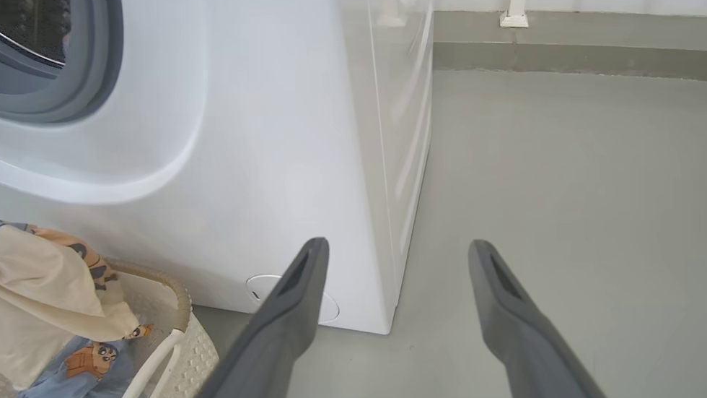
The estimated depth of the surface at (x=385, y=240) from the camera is 0.345 metres.
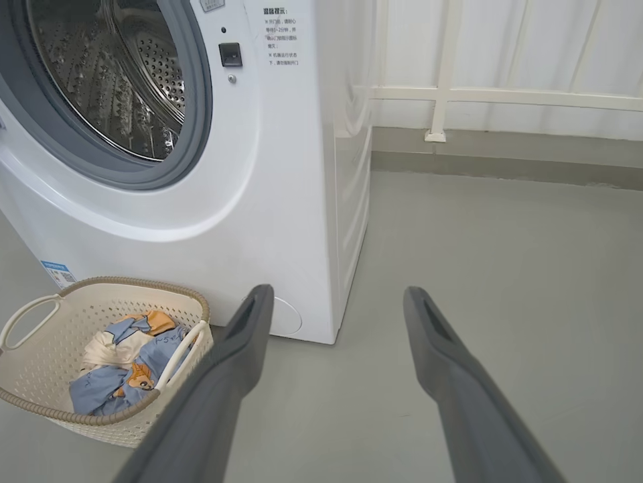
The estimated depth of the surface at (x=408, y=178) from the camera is 1.056 metres.
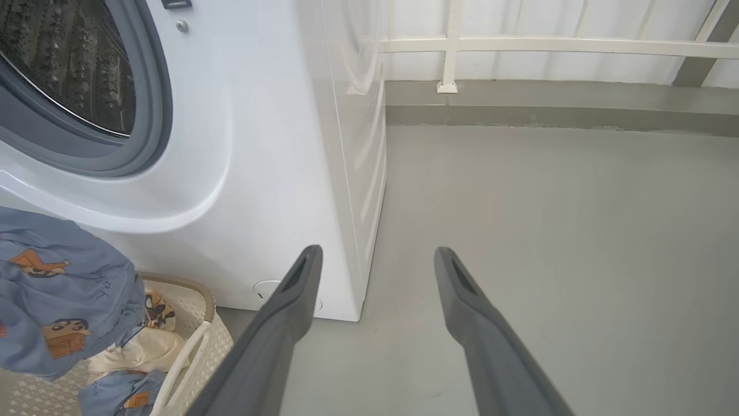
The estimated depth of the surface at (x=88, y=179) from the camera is 0.337 metres.
